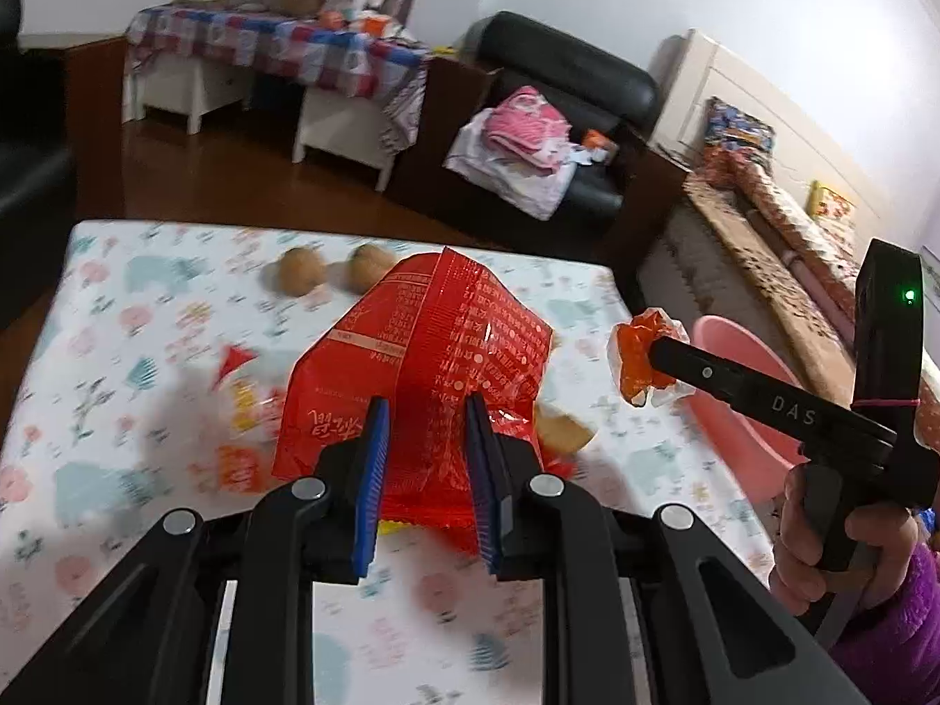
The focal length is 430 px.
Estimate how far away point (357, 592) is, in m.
0.162
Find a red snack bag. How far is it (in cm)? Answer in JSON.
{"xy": [438, 332], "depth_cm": 12.6}
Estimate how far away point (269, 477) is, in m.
0.165
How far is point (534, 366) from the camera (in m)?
0.140
